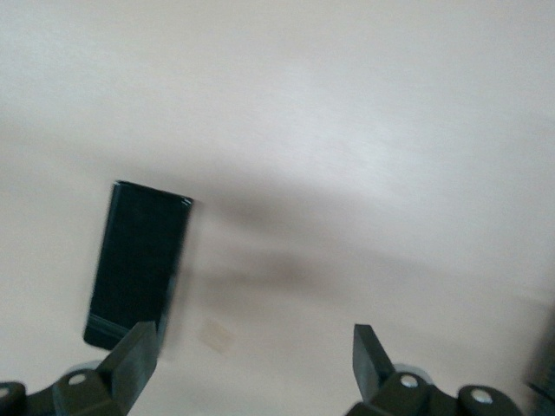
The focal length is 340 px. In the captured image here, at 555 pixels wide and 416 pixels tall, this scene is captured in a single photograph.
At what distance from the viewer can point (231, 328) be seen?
1.012 feet

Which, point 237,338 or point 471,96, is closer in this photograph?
point 471,96

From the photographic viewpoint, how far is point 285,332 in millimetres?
305

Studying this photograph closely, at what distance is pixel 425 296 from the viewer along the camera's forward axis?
0.292m

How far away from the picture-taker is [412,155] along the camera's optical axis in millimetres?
280

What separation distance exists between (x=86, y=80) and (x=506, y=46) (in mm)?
353

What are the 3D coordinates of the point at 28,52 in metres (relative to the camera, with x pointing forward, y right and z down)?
(0.292, -0.221, -0.138)

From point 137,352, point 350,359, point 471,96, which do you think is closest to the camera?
point 137,352

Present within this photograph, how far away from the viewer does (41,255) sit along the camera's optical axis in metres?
0.314

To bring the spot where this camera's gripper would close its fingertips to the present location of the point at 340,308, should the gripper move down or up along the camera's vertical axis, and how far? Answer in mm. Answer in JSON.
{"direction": "down", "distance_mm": 29}

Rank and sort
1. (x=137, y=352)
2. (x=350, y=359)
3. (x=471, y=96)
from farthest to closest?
(x=350, y=359) → (x=471, y=96) → (x=137, y=352)

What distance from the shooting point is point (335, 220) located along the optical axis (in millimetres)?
290

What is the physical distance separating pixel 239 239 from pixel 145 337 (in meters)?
0.164

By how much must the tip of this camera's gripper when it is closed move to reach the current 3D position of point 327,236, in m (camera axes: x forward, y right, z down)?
(0.129, 0.052, -0.036)

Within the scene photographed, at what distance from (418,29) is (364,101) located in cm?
7.1

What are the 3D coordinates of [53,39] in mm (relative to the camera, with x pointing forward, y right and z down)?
(289, -197, -148)

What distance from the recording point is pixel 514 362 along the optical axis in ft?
0.961

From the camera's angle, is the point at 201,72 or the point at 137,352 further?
the point at 201,72

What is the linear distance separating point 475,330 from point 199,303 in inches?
9.76

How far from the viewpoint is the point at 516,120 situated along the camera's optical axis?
0.890ft

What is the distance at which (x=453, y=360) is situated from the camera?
0.974 ft

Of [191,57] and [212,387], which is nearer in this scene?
[191,57]

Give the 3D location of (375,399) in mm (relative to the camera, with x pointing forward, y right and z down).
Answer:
(95, 27, 54)

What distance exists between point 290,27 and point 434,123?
0.467ft

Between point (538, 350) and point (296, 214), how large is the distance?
243 mm

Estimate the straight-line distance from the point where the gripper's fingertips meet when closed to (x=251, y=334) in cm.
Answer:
15.5

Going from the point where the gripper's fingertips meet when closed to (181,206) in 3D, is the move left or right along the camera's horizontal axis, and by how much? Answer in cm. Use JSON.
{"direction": "left", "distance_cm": 7.4}
